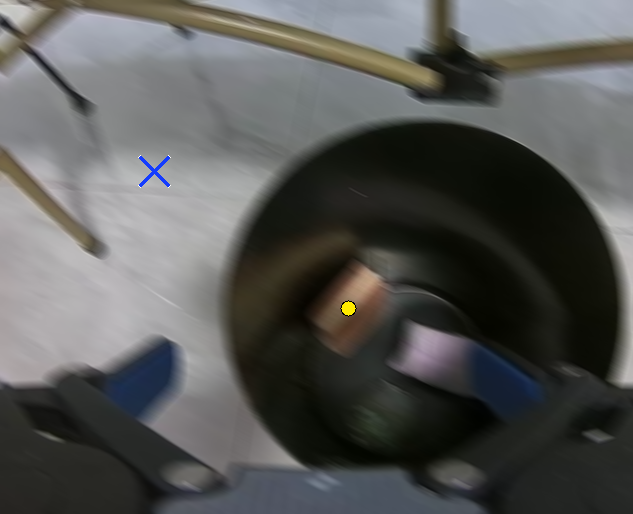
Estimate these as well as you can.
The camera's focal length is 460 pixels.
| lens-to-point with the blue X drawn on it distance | 604 millimeters |
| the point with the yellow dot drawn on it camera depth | 404 millimeters |
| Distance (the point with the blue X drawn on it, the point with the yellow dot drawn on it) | 364 millimeters |
